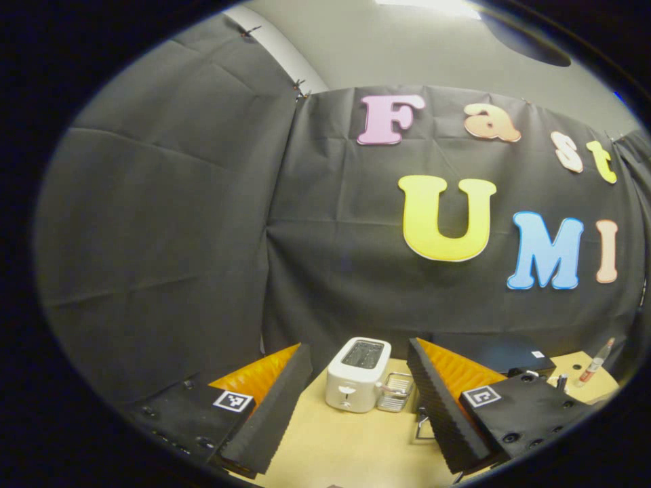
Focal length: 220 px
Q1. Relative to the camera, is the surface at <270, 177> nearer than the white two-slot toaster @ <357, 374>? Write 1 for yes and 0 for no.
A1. 0

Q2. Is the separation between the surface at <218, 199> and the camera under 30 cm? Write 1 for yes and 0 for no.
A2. 0

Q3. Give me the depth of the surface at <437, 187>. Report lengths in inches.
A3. Looking through the camera, the surface at <437, 187> is about 26.0 in away.

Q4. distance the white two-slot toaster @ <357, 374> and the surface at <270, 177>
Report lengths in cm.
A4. The surface at <270, 177> lies at a distance from the white two-slot toaster @ <357, 374> of about 79.1 cm.

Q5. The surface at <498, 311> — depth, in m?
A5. Along the camera's viewing axis, the surface at <498, 311> is 0.538 m out.

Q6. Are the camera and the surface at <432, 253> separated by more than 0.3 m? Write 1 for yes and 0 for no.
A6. 1

